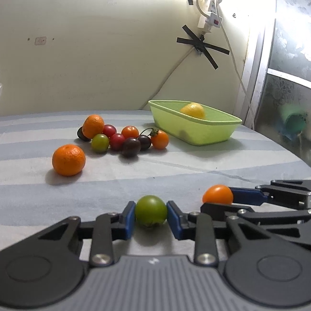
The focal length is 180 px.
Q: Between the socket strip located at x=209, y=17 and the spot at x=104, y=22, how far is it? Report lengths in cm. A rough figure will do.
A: 31 cm
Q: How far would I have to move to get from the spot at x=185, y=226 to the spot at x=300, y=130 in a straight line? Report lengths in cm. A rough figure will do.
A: 65 cm
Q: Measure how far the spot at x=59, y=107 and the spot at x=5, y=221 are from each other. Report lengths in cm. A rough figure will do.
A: 42 cm
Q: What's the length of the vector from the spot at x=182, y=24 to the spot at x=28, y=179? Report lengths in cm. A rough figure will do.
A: 59 cm
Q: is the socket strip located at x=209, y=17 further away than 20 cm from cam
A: yes
